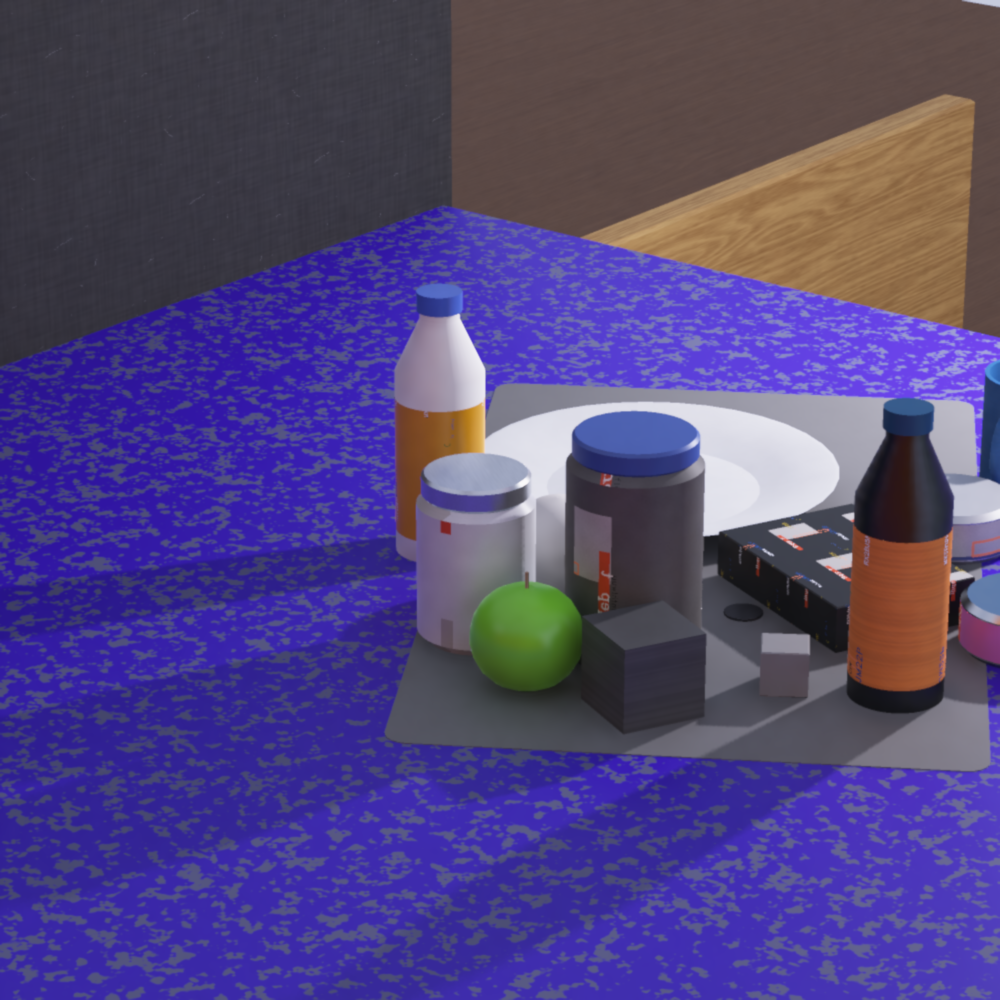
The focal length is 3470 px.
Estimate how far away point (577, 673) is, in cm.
213.8
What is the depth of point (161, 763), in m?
2.023
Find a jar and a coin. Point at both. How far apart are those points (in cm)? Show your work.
Jar: pixel (634, 514), depth ≈ 208.4 cm
Coin: pixel (743, 612), depth ≈ 221.9 cm
Gap across the image ≈ 9.8 cm
Depth gap = 221.9 - 208.4 = 13.5 cm
Total distance = √(gap across the image² + depth gap²) = √(9.8² + 13.5²) = 16.7 cm
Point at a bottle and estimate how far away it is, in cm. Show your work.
Location: (434, 401)
Edges: (395, 422), (484, 422)
Span in the image = 484 - 395 = 89 px
True span ≈ 5.8 cm
Depth = focal length · true span / span in the image = 3470 · 5.8 / 89 = 226.1 cm
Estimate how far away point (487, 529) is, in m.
2.124
